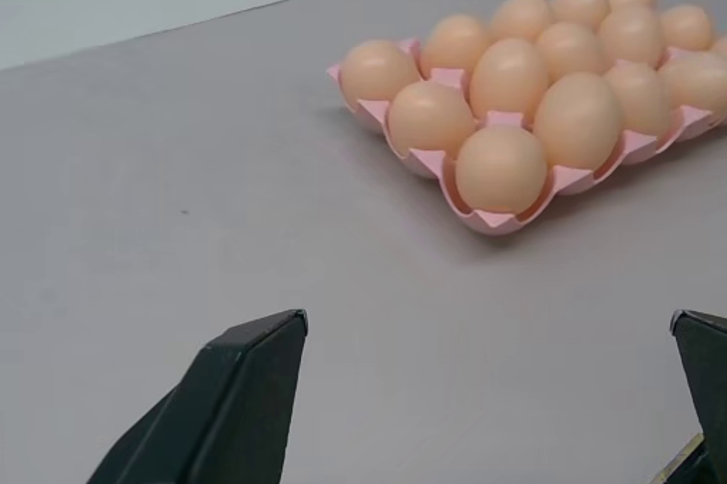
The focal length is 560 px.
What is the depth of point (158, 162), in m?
0.26
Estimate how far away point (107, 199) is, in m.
0.24
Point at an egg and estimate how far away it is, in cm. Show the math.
Position in the image: (577, 125)
Endpoints: (535, 114), (621, 125)
Span in pixels = √((621 − 535)² + (125 − 114)²) = 87 px
Actual span ≈ 3.9 cm
Distance = focal length × actual span ÷ span in pixels = 560 × 3.9 ÷ 87 = 25.1 cm
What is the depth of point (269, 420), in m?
0.08
